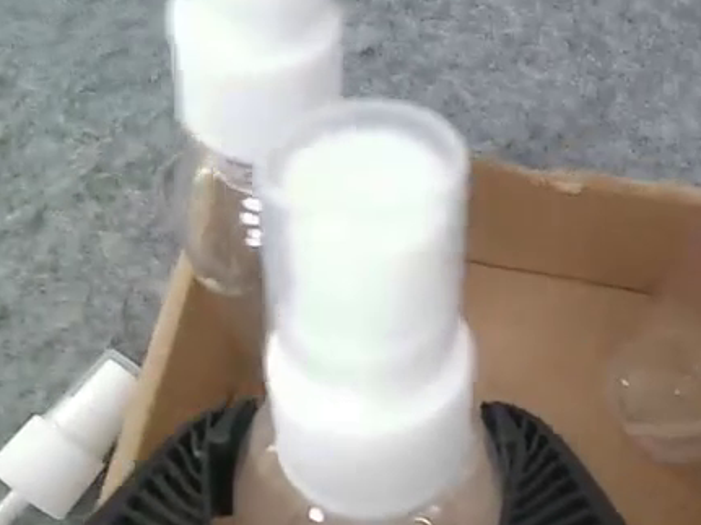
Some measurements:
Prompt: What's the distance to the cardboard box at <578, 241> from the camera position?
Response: The cardboard box at <578, 241> sits about 200 mm away.

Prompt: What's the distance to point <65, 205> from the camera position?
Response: Point <65, 205> sits about 246 mm away.

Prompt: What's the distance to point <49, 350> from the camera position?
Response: Point <49, 350> sits about 225 mm away.

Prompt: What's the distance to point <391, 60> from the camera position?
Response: Point <391, 60> sits about 269 mm away.

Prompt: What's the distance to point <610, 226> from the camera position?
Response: Point <610, 226> sits about 190 mm away.

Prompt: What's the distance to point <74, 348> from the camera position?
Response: Point <74, 348> sits about 225 mm away.

